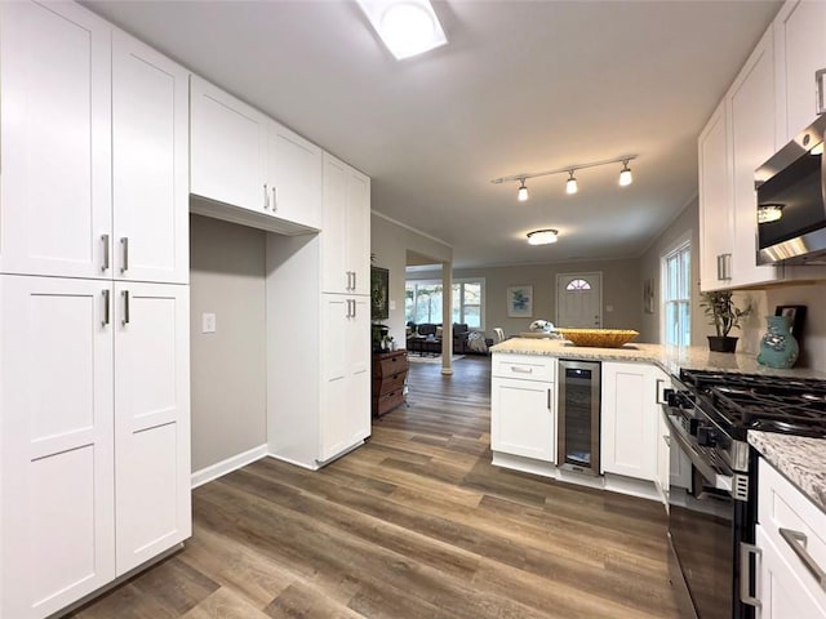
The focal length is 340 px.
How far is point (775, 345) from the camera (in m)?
1.782
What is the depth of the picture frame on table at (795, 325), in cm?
183.9
